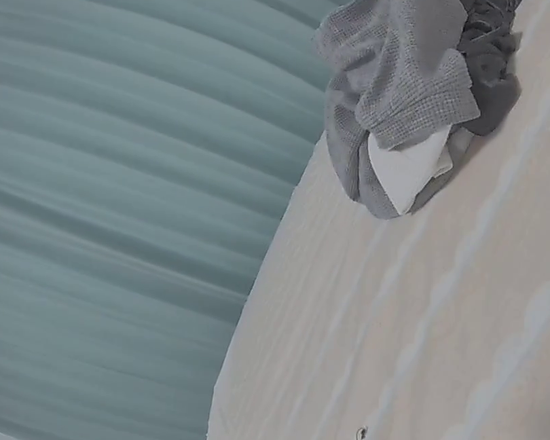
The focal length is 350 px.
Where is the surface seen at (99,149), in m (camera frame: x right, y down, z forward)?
(-0.746, -0.320, 1.552)

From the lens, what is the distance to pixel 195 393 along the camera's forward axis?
6.414 feet

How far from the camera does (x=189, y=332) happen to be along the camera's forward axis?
71.69 inches

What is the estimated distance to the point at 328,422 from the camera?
28.4 cm

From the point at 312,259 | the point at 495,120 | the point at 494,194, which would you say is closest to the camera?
the point at 494,194

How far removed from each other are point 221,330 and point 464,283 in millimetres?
1758

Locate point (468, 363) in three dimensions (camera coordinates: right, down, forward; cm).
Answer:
(9.8, 7.2, 15.2)

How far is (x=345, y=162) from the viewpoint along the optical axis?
38.4 centimetres

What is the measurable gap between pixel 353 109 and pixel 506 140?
170 mm

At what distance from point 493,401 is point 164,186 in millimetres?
1602

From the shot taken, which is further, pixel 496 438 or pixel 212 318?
pixel 212 318

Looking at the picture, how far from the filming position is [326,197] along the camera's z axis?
679mm

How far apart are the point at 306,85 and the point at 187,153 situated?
1.792 ft

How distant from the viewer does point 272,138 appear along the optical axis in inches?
60.60

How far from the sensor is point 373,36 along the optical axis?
275mm

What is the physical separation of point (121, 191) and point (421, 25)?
5.138ft

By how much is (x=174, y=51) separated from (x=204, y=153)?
422 mm

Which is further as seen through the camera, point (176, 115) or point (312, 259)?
point (176, 115)

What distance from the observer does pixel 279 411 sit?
0.444 metres

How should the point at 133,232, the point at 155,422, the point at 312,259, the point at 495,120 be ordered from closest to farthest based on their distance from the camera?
the point at 495,120
the point at 312,259
the point at 133,232
the point at 155,422

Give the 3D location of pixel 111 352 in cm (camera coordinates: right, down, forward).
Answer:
(-92.8, 64.8, 186.8)

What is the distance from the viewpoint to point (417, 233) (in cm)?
26.9

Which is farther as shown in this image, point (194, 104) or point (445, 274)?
point (194, 104)
